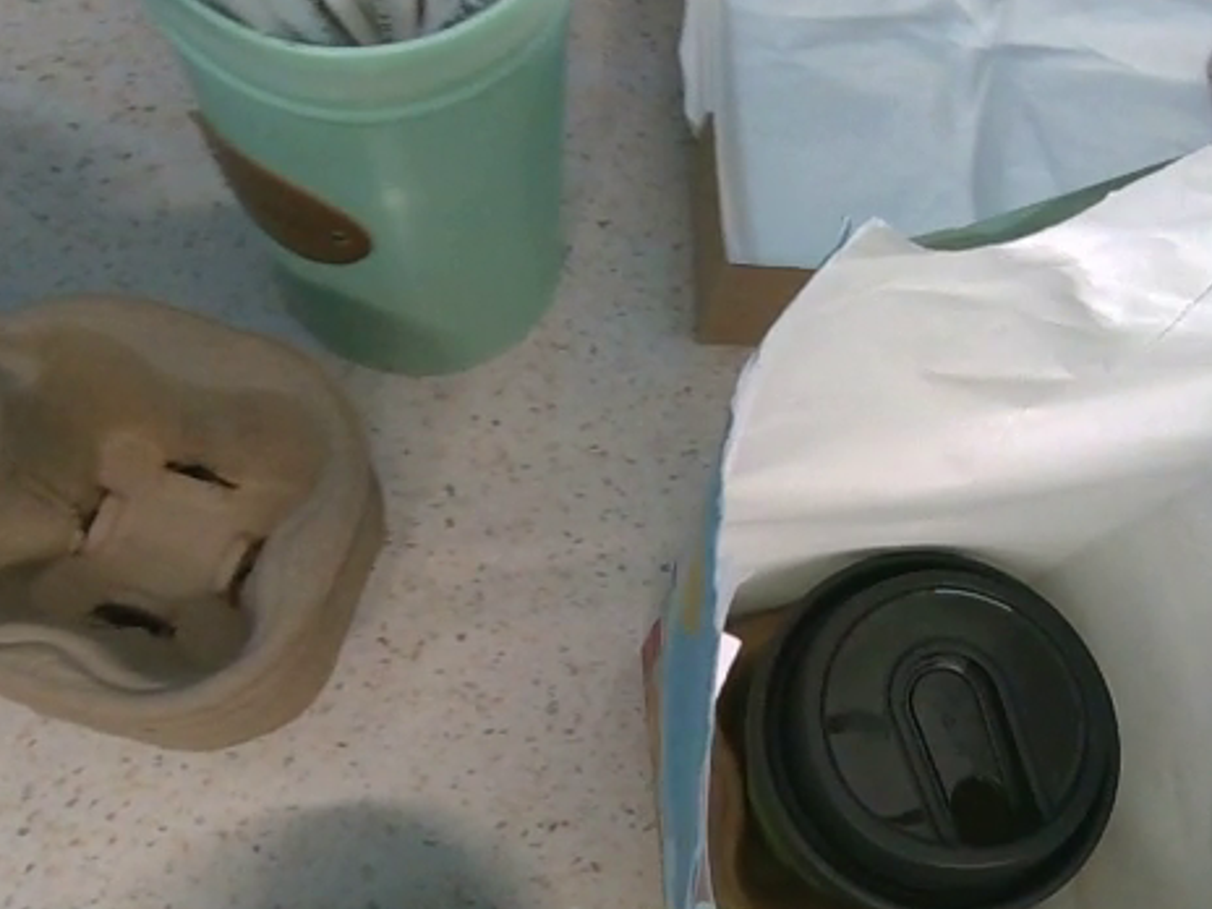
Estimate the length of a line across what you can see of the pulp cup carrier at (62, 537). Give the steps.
Actual size ≈ 10.5 cm
Endpoints: (9, 699), (140, 302)
Apparent size = √((140 - 9)² + (699 - 302)²) = 418 px
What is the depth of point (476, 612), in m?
0.347
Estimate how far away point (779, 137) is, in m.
0.352
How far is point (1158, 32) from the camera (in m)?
0.385
